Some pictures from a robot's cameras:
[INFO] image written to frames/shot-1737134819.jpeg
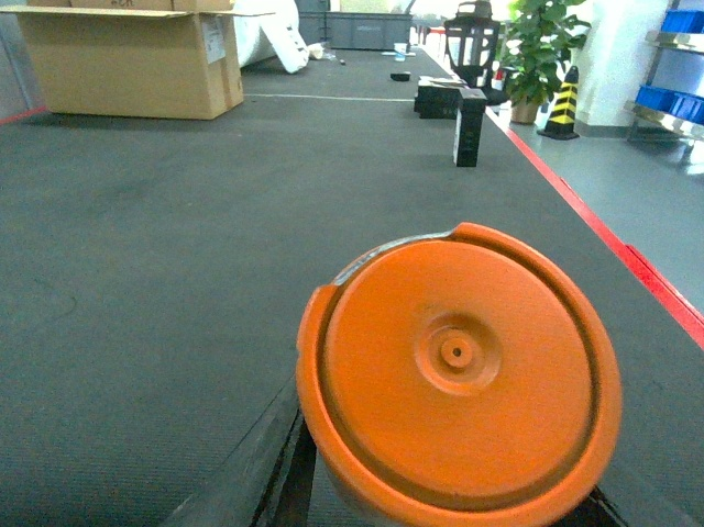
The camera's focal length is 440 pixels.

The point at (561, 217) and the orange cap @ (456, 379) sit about seventy-one centimetres from each other.
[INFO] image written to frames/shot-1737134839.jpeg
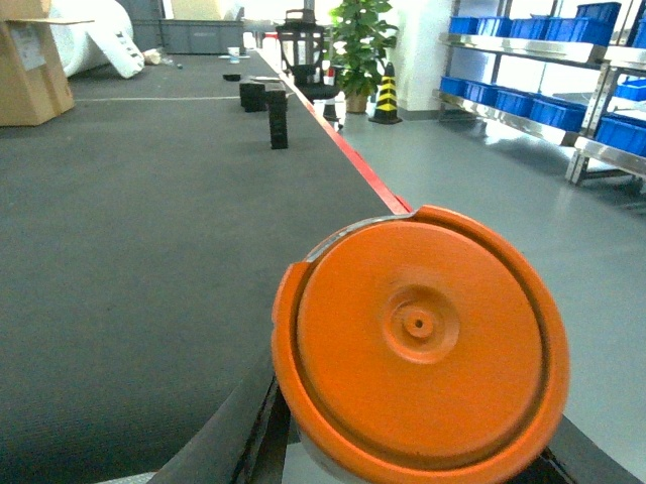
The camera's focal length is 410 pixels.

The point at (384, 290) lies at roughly seven centimetres from the camera.
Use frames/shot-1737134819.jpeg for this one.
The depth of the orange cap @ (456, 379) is seven centimetres.
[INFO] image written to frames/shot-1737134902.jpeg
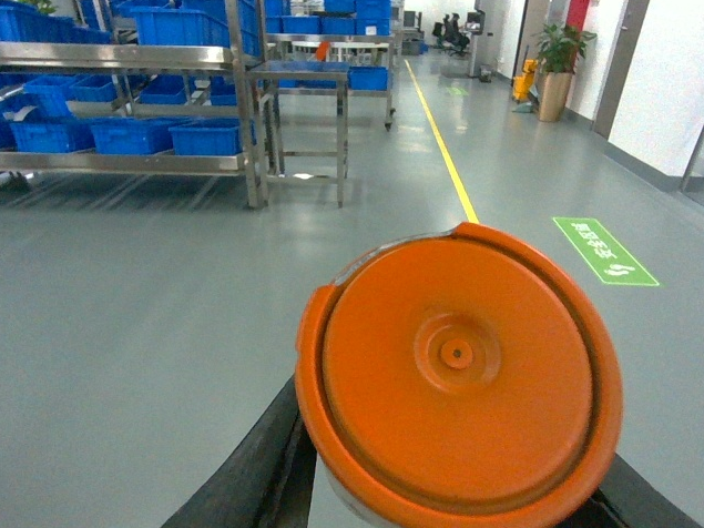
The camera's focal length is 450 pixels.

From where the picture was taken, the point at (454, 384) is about seven centimetres away.
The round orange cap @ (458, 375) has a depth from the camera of seven centimetres.
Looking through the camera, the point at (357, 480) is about six centimetres away.
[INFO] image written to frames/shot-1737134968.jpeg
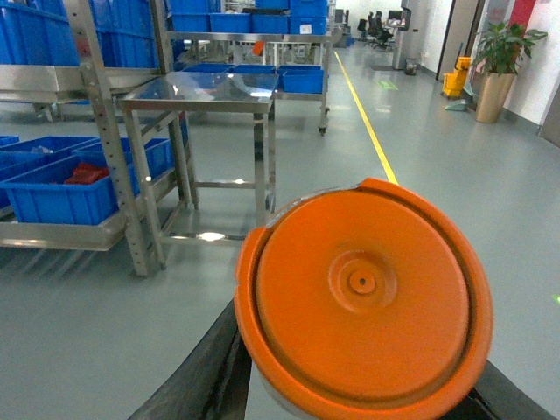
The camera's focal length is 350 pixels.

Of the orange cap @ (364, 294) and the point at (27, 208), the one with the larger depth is the point at (27, 208).
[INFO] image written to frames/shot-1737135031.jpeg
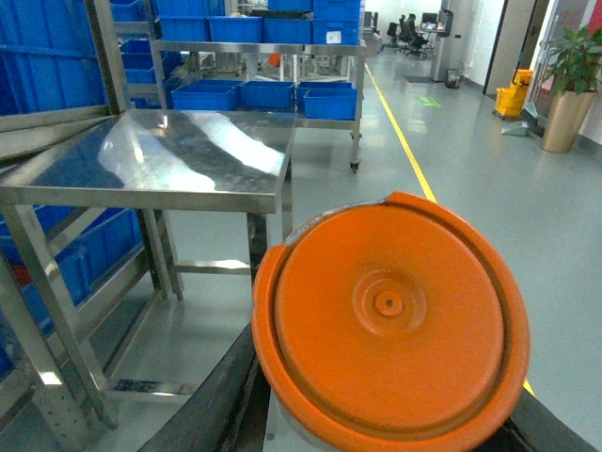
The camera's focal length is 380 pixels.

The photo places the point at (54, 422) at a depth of ninety-four centimetres.
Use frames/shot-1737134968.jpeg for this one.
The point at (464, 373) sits six centimetres from the camera.
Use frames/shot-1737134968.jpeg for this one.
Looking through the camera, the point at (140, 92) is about one hundred thirty-three centimetres away.
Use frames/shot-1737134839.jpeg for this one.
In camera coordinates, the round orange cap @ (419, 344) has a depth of seven centimetres.
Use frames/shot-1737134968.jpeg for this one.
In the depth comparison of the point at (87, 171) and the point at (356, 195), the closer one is the point at (356, 195).
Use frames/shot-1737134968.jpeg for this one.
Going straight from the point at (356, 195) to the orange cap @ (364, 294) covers two centimetres.
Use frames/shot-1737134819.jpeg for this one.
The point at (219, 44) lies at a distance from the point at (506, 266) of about one hundred thirty centimetres.
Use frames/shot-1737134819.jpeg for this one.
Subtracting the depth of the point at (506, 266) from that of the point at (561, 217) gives sixty-three centimetres.
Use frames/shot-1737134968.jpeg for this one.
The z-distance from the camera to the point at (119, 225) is one hundred thirty-nine centimetres.
